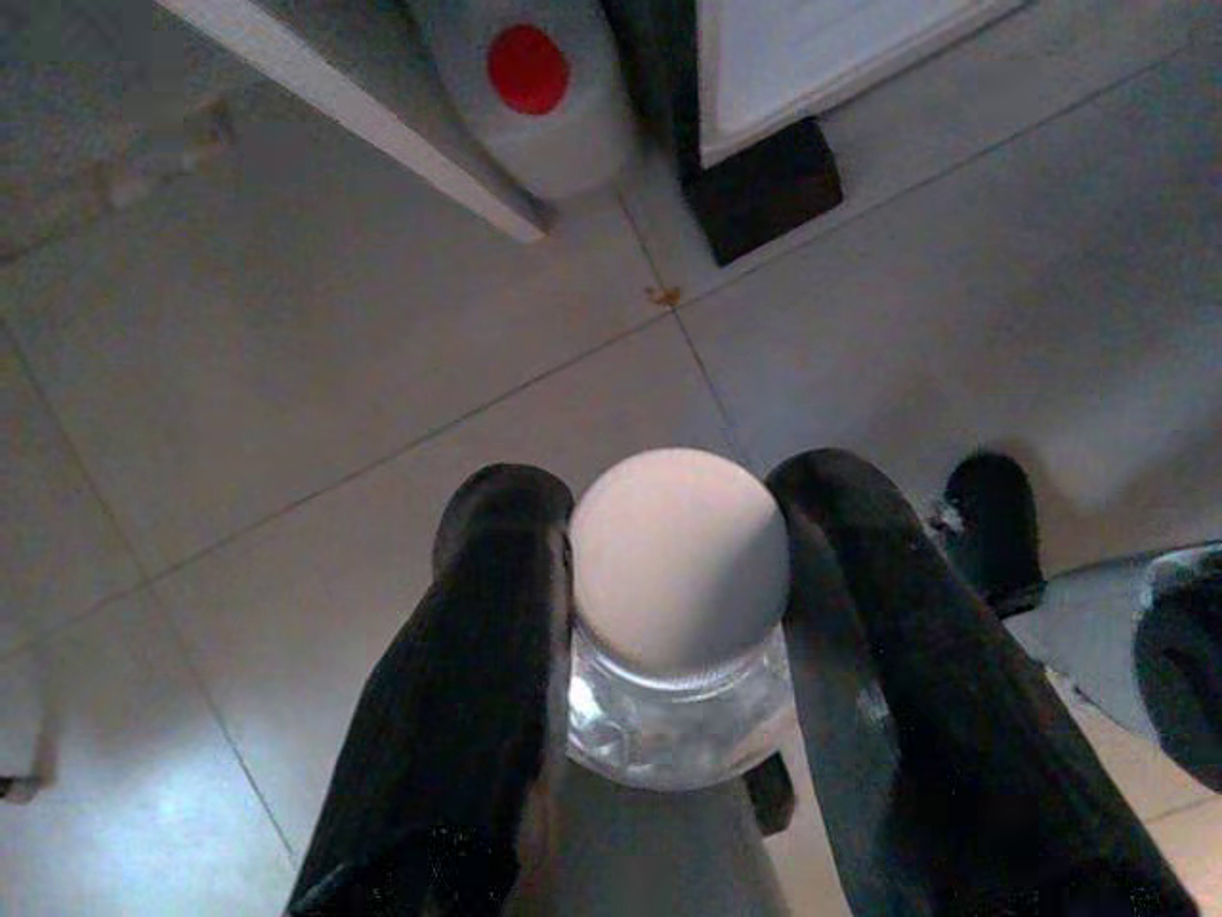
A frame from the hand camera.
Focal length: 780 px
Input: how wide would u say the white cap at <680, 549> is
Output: 0.9 in
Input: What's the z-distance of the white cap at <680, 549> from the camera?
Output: 3.4 in
